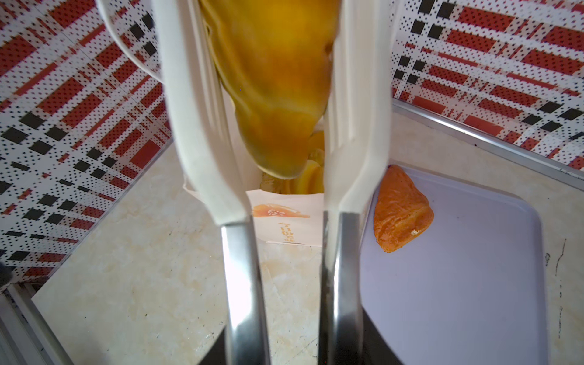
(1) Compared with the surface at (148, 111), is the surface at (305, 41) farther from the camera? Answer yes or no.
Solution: no
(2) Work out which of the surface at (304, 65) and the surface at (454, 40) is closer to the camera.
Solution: the surface at (304, 65)
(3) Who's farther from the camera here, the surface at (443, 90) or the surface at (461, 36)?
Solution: the surface at (443, 90)
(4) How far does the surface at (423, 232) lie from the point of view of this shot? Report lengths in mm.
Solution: 358 mm
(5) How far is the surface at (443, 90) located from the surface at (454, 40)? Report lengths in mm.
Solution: 101 mm
